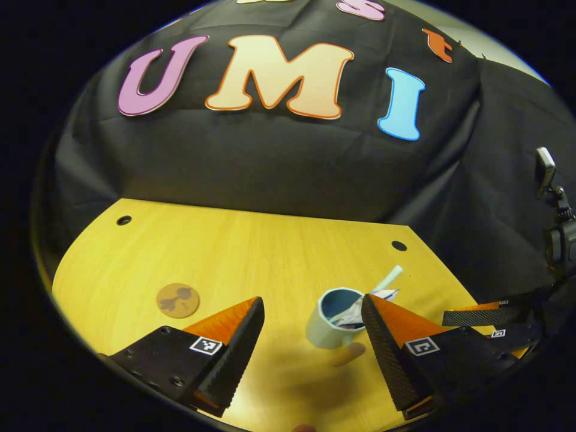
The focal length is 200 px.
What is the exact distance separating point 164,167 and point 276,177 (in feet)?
1.130

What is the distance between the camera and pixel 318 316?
199 millimetres

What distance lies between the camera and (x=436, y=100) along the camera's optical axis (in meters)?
0.373

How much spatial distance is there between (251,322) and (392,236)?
58.2cm

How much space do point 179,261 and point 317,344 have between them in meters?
0.319

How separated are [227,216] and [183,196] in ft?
0.552

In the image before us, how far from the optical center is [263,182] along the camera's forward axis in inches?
21.08

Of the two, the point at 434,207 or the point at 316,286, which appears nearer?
the point at 316,286

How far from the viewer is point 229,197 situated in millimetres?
551

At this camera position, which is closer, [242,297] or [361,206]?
[242,297]

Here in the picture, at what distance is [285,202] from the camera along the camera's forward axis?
582mm

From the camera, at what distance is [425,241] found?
598 mm

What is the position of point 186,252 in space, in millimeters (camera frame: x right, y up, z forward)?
(-226, -89, 377)

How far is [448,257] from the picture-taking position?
1.826 ft

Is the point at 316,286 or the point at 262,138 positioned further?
the point at 262,138

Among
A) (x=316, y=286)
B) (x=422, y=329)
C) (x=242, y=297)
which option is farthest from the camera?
(x=316, y=286)

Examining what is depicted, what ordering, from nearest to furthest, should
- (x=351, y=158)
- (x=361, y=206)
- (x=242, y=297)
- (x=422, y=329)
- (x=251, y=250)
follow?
(x=422, y=329), (x=242, y=297), (x=251, y=250), (x=351, y=158), (x=361, y=206)

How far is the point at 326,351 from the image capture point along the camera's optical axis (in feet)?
0.722

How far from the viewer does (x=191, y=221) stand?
47.8 centimetres

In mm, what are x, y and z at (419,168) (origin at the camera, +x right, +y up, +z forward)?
(431, 188, 514)

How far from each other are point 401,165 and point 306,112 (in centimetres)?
34.6

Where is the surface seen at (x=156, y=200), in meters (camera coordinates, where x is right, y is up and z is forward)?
(-0.436, 0.059, 0.525)

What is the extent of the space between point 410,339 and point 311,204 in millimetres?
547
